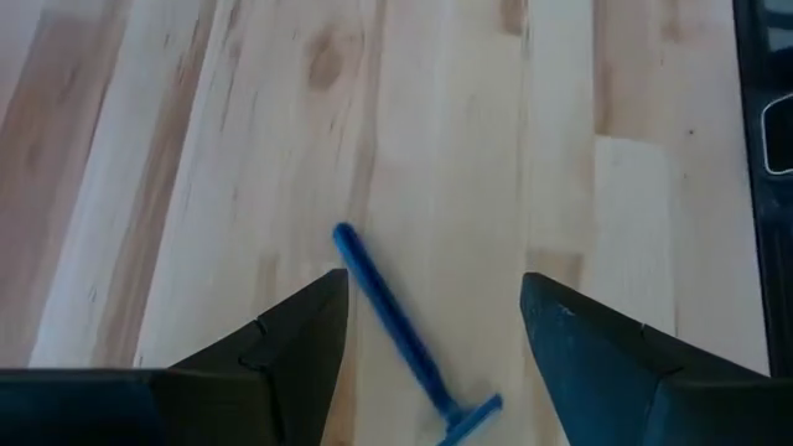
For the TCP to aim directly at the blue stick at 464,420, the required in-plane correction is 2.0 cm right and 9.4 cm down.
The remaining forward travel before the fingers are even with the blue stick at 464,420 is 4.9 cm.
